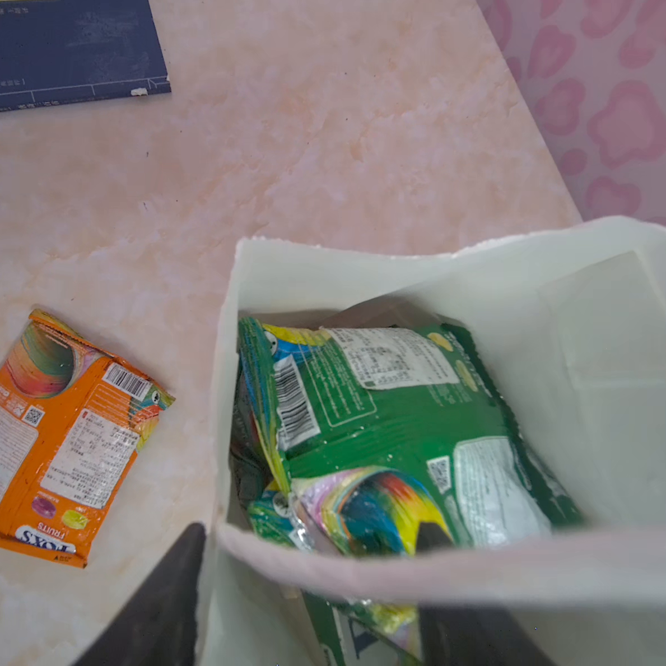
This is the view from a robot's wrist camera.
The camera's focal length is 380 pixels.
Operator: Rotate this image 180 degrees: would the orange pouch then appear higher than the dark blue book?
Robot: yes
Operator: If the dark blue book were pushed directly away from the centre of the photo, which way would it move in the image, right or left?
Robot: left
